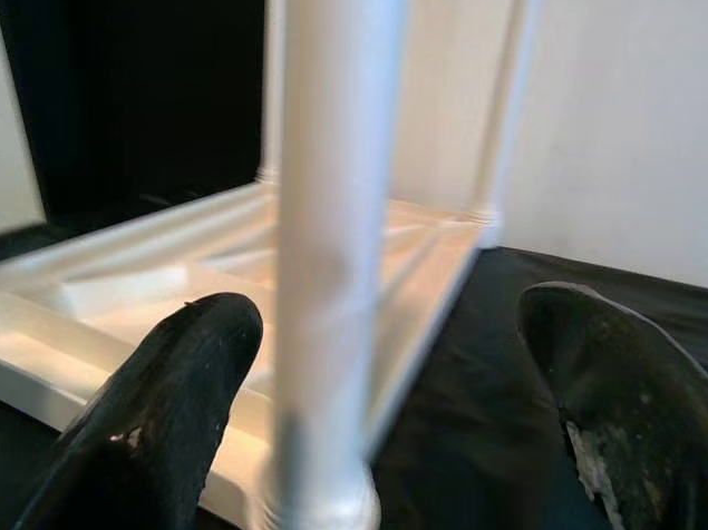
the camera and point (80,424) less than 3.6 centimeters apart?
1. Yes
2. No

2

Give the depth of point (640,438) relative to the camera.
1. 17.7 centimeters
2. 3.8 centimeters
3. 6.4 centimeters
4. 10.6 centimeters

3

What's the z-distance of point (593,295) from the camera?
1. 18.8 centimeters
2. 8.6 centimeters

2

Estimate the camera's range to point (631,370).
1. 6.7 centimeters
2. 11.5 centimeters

1

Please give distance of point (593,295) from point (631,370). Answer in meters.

0.021 meters

